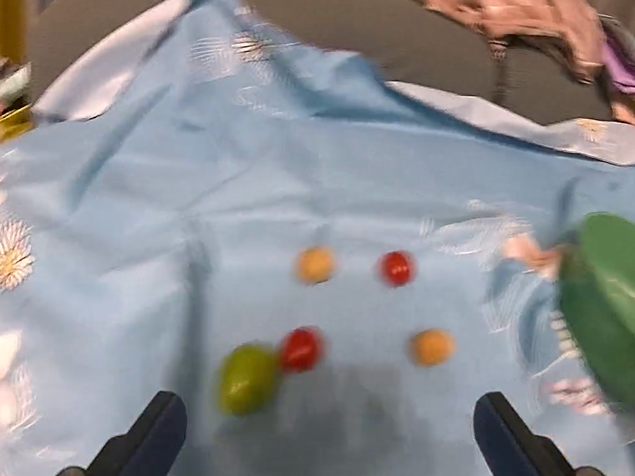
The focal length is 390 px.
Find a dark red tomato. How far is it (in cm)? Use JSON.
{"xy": [302, 346], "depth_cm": 23.6}
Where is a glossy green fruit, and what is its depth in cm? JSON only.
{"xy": [250, 372], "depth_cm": 20.7}
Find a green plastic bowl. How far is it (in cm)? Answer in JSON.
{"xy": [630, 301], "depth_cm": 34.8}
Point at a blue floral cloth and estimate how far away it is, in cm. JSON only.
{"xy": [95, 263], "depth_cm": 23.8}
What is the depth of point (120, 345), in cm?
22.1
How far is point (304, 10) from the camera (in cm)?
44.0
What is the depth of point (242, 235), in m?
0.29
